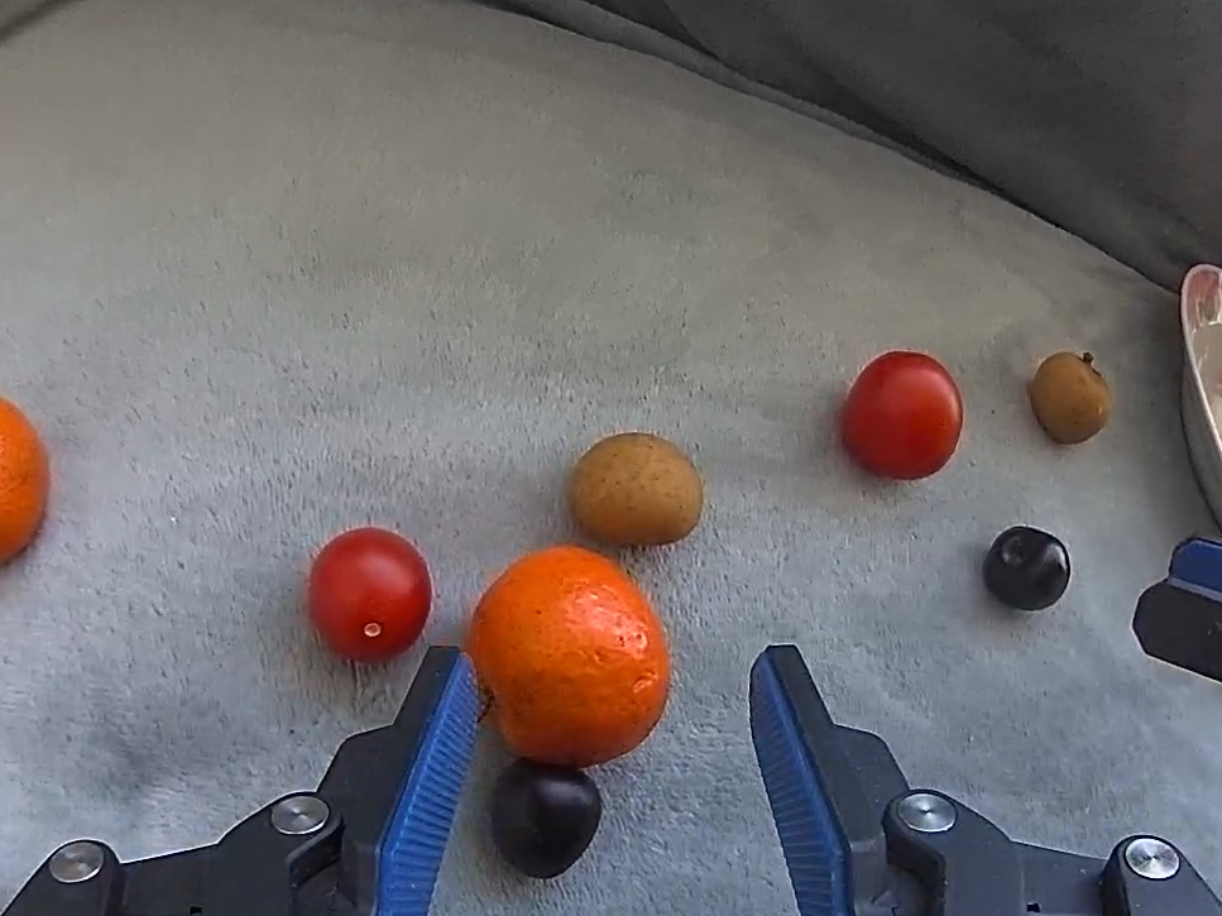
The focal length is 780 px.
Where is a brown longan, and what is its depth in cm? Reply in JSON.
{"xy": [637, 489], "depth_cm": 16.0}
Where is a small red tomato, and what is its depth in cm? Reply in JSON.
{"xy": [368, 594], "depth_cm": 13.4}
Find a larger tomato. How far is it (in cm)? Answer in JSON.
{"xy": [899, 413], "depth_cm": 18.5}
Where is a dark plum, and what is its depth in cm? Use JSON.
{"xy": [545, 815], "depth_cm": 12.9}
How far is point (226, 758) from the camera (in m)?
0.129
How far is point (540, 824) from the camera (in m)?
0.129
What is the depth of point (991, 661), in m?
0.191
